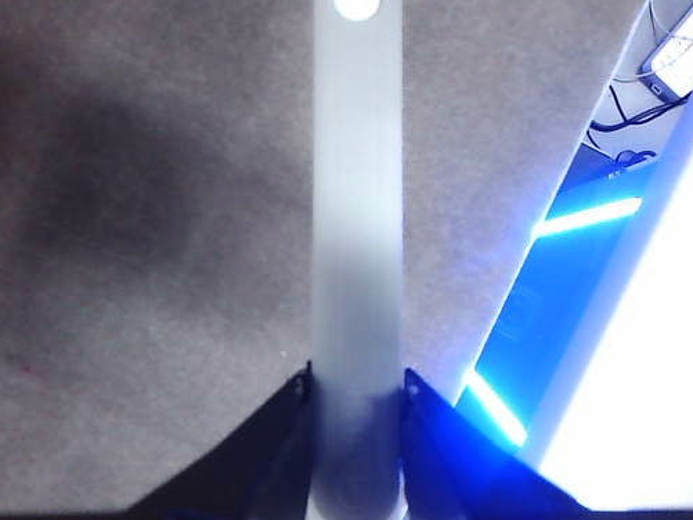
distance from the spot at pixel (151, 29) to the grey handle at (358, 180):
14.8 centimetres
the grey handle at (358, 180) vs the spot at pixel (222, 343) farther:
the spot at pixel (222, 343)
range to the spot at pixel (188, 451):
23.0 centimetres
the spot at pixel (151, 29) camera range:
22.3 centimetres
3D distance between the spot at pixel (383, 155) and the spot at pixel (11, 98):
16.7 centimetres
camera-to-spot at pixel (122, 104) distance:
22.3 centimetres
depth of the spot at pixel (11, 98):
22.0 centimetres
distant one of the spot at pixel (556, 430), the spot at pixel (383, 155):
the spot at pixel (556, 430)
